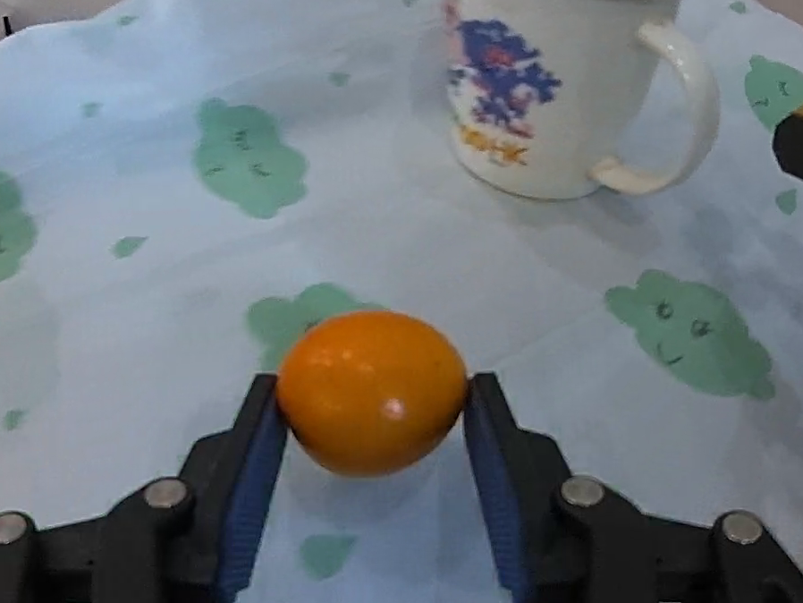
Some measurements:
Question: Which direction word would guide someone correctly about where the mug is relative to the orange fruit @ [371, 393], right or left?
Answer: right

Question: If the mug were pushed straight away from the orange fruit @ [371, 393], which way would it move from the camera's view, right or left?
Answer: right

Question: Would a sleeve tailored to the mug be too loose on the orange fruit @ [371, 393]?
Answer: yes

Question: Which would be harder to squeeze onto a nearly full shelf, the orange fruit @ [371, 393] or the mug?
Answer: the mug

Question: Treating the picture as a map oriented with south at the top, which is further south: the mug or the orange fruit @ [371, 393]?
Answer: the mug

